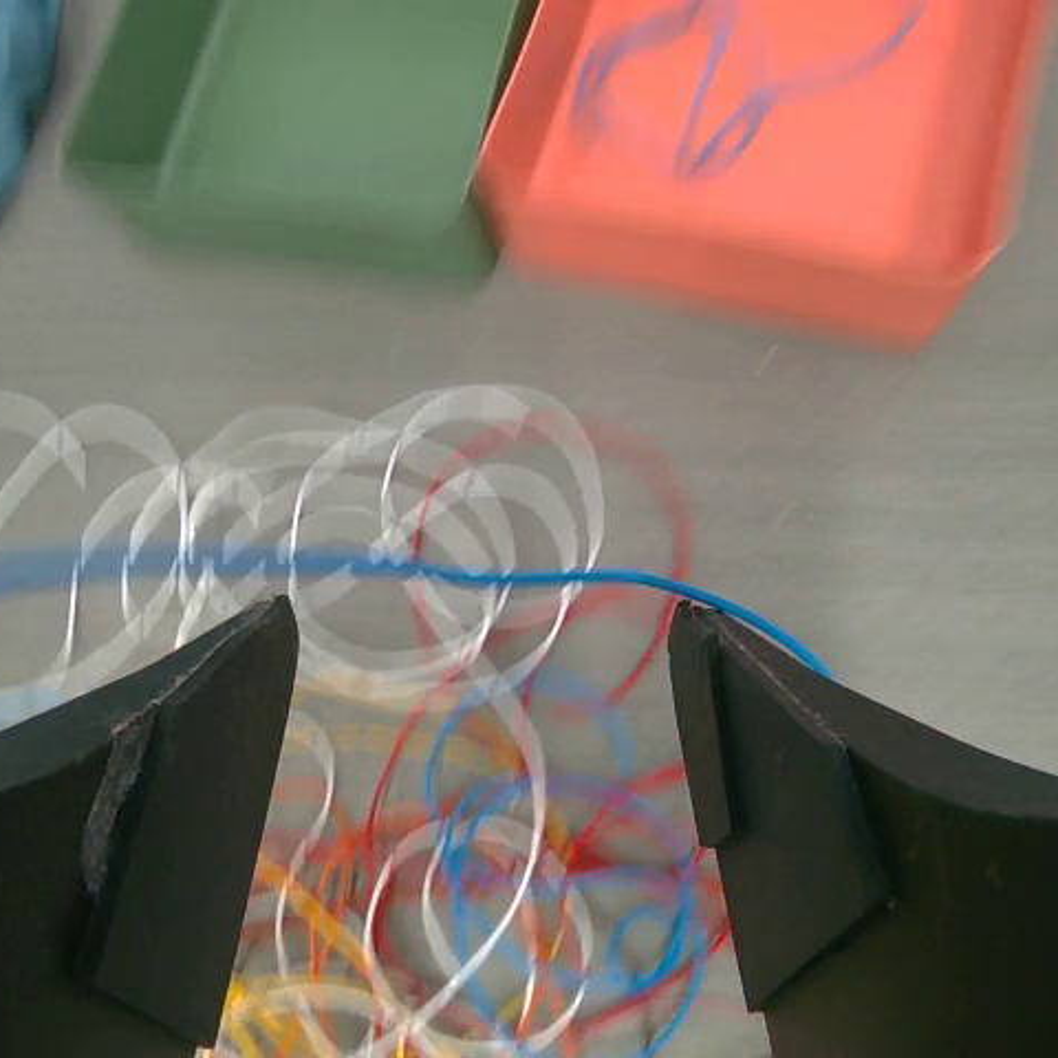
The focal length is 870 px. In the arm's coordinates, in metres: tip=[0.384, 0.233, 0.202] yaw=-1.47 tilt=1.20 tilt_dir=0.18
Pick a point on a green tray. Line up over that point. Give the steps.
Green tray: at (307, 131)
Going straight down, the gripper lands at: (587, 728)
Gap right in the image ≈ -0.125 m
Gap up in the image ≈ 0.278 m
Image right, in the arm's axes = (cos(yaw), sin(yaw)) = (cos(-1.47), sin(-1.47)) = (0.101, -0.995)
Image up, in the arm's axes = (-sin(yaw), cos(yaw)) = (0.995, 0.101)
Move = gap right × image right + gap up × image up = -0.125 × (0.101, -0.995) + 0.278 × (0.995, 0.101) = (0.264, 0.152) m
Target = tip + move = (0.384, 0.233) + (0.264, 0.152) = (0.648, 0.385) m
Length of the move = √(0.264² + 0.152²) = 0.305 m
Lined up before moving (within 0.02 m)? 0.305 ≥ 0.02, so no
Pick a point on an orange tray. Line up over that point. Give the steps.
Orange tray: at (856, 221)
Going straight down, the gripper lands at: (587, 728)
Gap right in the image ≈ 0.116 m
Gap up in the image ≈ 0.198 m
Image right, in the arm's axes = (cos(yaw), sin(yaw)) = (cos(-1.47), sin(-1.47)) = (0.101, -0.995)
Image up, in the arm's axes = (-sin(yaw), cos(yaw)) = (0.995, 0.101)
Move = gap right × image right + gap up × image up = 0.116 × (0.101, -0.995) + 0.198 × (0.995, 0.101) = (0.209, -0.095) m
Target = tip + move = (0.384, 0.233) + (0.209, -0.095) = (0.593, 0.138) m
Length of the move = √(0.209² + (-0.095)²) = 0.230 m
Lined up before moving (within 0.02 m)? 0.230 ≥ 0.02, so no
